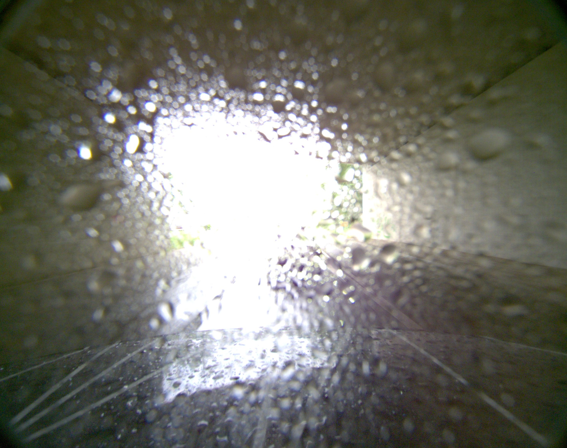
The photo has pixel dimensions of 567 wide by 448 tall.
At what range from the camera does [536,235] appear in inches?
237

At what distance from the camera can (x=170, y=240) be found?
12785mm

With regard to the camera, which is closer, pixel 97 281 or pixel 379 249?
pixel 97 281

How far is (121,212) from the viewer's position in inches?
304

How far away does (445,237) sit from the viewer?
9.54 meters

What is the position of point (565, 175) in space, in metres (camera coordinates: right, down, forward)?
(7.58, -1.36, 5.38)

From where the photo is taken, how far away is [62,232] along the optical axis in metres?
5.74

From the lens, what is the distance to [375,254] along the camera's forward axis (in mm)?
10201

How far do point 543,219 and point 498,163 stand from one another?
2.37m

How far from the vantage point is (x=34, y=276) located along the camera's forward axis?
508 cm

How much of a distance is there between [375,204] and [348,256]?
940 centimetres

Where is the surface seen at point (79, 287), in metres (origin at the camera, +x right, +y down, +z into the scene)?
(-5.28, 1.57, 5.12)

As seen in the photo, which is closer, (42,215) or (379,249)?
(42,215)

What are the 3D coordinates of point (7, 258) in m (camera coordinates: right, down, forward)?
(-6.40, 0.74, 4.60)

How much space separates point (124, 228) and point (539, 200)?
14.1 metres

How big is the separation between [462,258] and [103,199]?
13751 millimetres

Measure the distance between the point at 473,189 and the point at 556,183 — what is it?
2.55 m

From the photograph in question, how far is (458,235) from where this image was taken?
28.8 ft

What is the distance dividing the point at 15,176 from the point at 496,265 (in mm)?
13899

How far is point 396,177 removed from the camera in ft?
45.4

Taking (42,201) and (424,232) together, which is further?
(424,232)

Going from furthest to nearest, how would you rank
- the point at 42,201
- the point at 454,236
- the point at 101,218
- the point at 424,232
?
1. the point at 424,232
2. the point at 454,236
3. the point at 101,218
4. the point at 42,201

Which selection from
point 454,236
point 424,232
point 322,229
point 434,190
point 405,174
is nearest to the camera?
point 454,236
